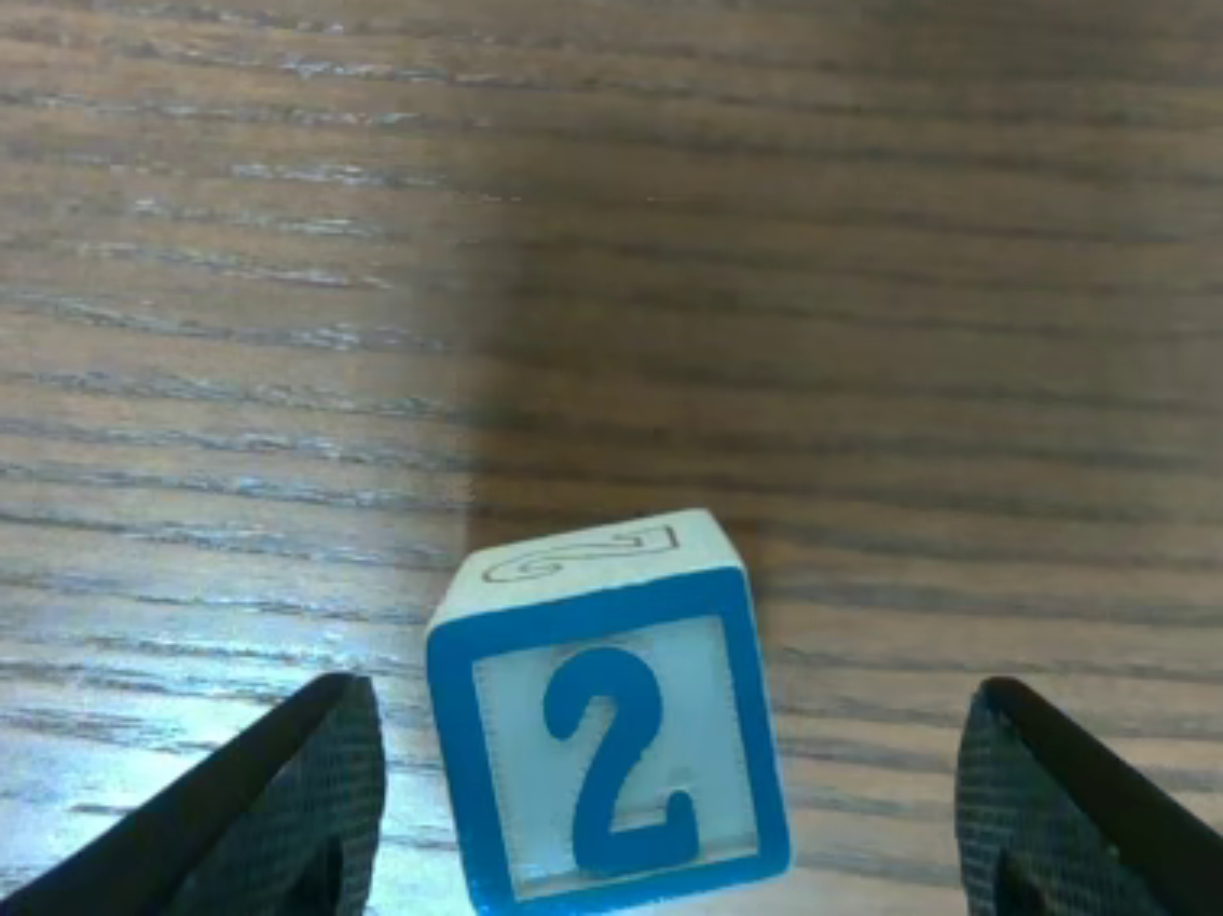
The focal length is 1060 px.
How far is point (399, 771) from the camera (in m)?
0.12
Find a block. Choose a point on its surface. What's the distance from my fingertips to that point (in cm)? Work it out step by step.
Where the fingertips would meet: pixel (651, 732), depth: about 9.5 cm
Block: pixel (600, 687), depth: about 8.8 cm
Ahead = object depth - fingertip depth = 8.8 - 9.5 = -0.7 cm
Right of the fingertips: about -0.4 cm
Down from the fingertips: about -0.6 cm
Total distance = sqrt(ahead^2 + right^2 + down^2) = sqrt((-0.7)^2 + (-0.4)^2 + (-0.6)^2) = 1.0 cm
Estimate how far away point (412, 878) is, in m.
0.12
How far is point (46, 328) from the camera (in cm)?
11.9
